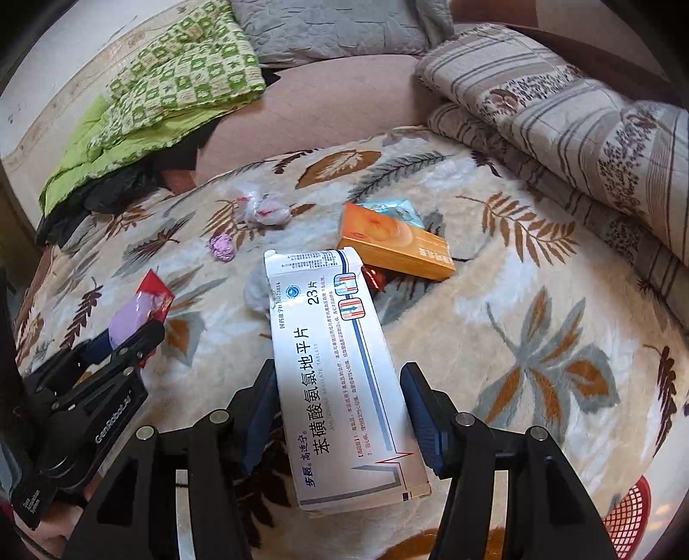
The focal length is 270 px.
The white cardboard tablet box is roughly 5.0 centimetres across.
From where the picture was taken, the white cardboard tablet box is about 10.6 centimetres away.
